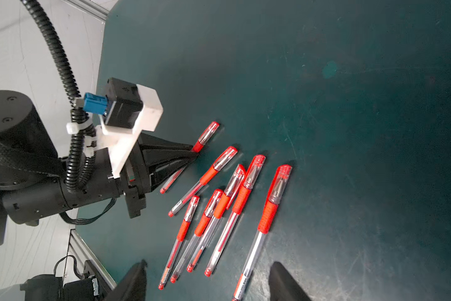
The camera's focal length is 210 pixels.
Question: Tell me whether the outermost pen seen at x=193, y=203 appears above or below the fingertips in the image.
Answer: above

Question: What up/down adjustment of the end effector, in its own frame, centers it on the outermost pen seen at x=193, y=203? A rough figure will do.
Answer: 9 centimetres down

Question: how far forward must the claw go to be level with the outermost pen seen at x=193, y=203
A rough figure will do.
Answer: 16 centimetres

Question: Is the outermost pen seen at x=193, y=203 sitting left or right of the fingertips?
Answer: left

